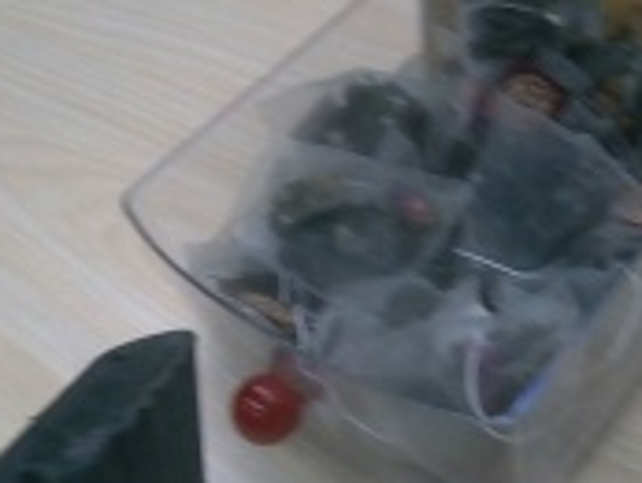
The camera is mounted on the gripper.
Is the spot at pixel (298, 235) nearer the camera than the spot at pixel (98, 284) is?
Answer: yes
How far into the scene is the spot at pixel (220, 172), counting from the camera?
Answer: ~22.9 cm
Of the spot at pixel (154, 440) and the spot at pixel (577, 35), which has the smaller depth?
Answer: the spot at pixel (154, 440)
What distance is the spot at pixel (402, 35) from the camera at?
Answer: ~26.2 cm
